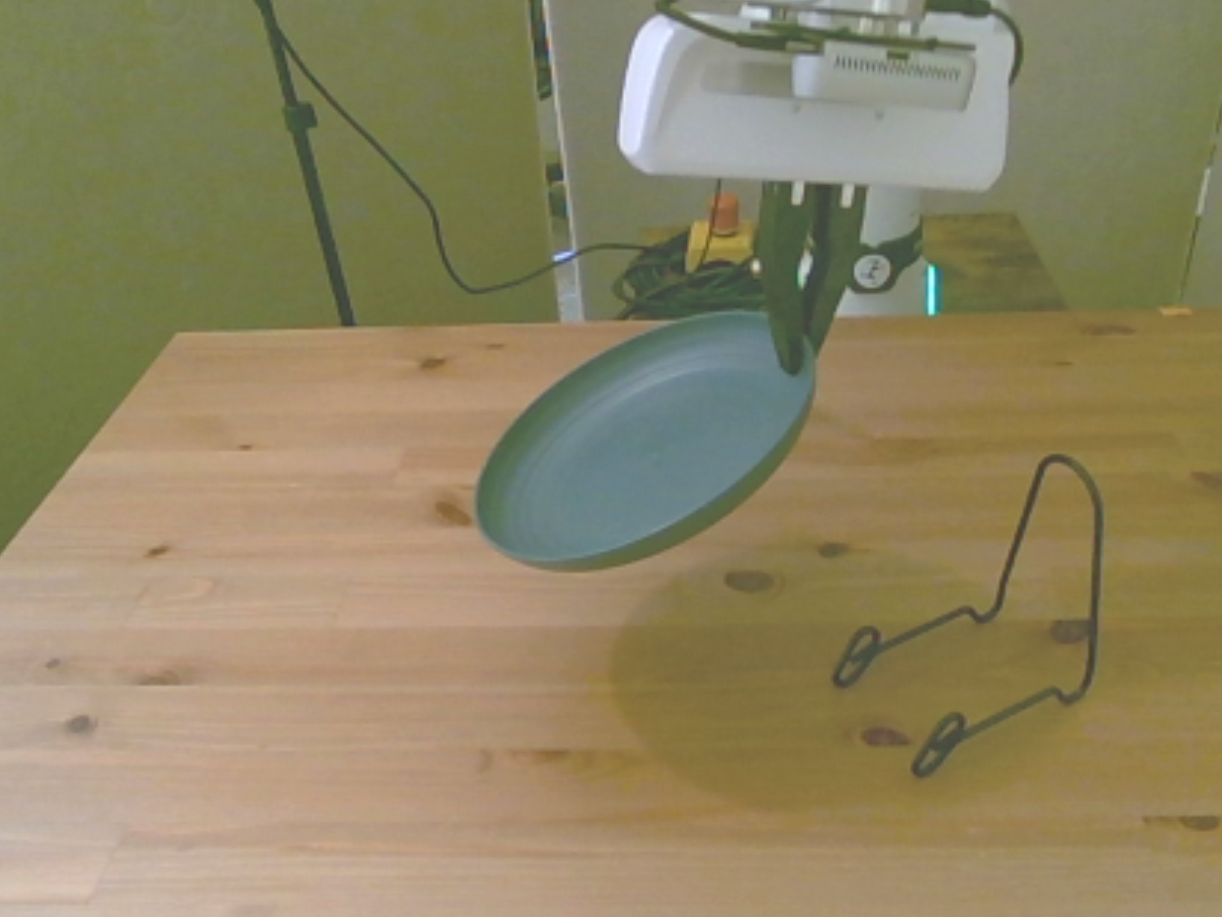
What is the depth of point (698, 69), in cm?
53.3
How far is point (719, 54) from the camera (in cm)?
53.7
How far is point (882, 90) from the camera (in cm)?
56.9
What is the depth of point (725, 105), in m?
0.542
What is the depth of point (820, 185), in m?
0.578
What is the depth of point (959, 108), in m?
0.583
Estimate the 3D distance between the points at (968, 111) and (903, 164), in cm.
4.3
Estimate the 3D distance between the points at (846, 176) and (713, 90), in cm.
8.6
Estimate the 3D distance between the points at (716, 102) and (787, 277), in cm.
9.7
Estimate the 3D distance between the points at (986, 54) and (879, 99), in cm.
6.1
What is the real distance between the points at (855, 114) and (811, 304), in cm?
9.6
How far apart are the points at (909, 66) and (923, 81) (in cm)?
1.3
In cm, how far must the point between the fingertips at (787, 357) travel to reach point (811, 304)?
3.4
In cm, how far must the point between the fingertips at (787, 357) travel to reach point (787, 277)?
4.8
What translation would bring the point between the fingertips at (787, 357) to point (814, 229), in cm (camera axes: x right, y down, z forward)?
1.1, -6.3, -3.0
